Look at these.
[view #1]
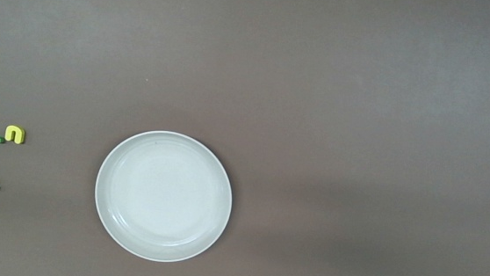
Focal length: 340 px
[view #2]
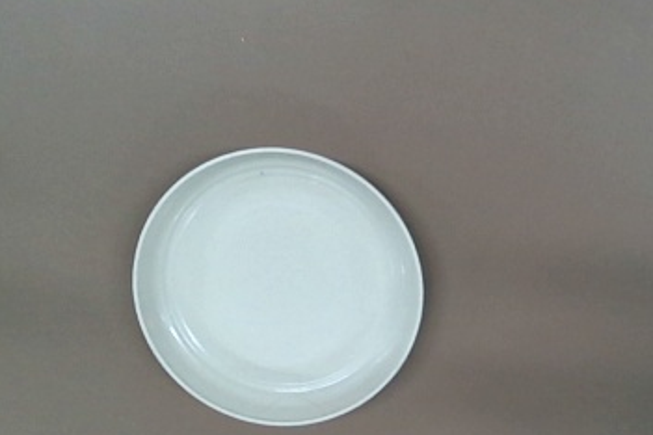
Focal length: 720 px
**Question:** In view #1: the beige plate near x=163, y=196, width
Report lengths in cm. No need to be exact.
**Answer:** about 20 centimeters

